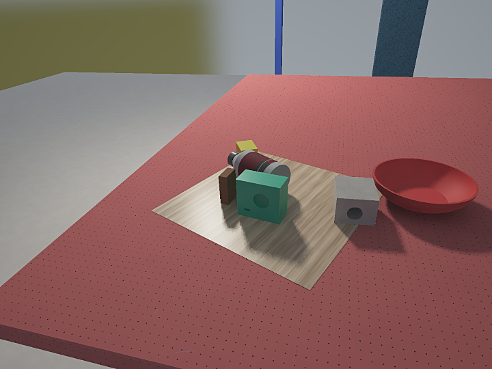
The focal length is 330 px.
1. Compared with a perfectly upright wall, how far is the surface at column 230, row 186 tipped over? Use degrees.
0
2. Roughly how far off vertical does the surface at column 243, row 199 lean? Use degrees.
0
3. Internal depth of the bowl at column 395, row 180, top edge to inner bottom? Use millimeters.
37
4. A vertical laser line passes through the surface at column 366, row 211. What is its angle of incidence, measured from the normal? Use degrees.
89
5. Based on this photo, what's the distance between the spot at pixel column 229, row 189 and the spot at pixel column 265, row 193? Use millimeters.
85
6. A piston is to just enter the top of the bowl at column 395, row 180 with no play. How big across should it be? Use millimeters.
150
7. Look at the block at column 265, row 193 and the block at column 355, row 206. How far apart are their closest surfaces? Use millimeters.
74
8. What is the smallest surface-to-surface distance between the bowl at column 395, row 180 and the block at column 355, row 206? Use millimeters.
4
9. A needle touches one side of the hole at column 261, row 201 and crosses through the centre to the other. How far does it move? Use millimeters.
27
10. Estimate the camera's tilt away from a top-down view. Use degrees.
60
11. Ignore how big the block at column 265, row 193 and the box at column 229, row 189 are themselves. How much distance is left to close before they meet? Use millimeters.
27
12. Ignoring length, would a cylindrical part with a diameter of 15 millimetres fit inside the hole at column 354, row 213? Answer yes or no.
yes
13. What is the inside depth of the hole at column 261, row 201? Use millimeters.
8
